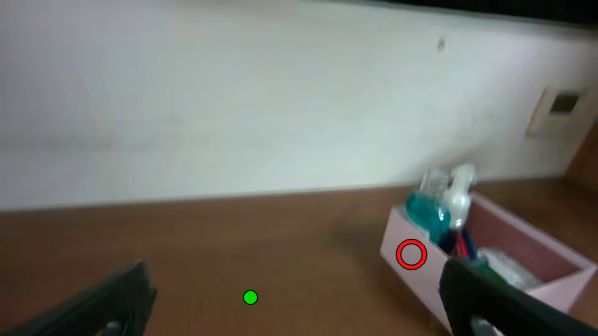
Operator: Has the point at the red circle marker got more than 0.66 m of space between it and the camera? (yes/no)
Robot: no
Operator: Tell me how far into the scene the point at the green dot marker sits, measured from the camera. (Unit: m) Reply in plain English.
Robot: As far as I can tell, the point at the green dot marker is 0.417 m from the camera.
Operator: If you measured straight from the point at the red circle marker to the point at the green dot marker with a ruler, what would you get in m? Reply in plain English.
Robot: A string stretched from the point at the red circle marker to the point at the green dot marker would measure 0.244 m.
